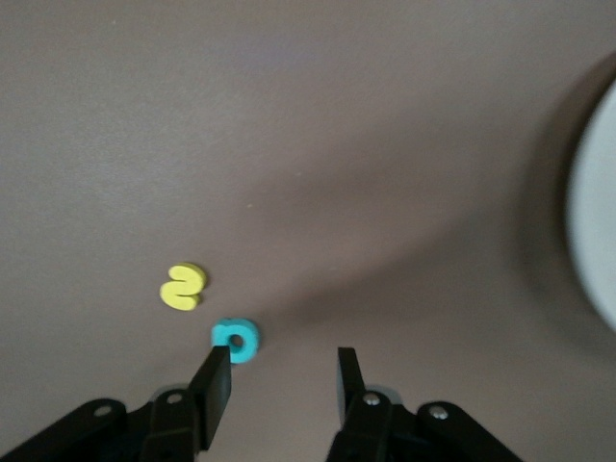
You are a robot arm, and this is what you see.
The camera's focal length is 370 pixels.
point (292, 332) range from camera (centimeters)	21.8
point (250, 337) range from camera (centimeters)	21.0
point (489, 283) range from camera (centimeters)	21.5
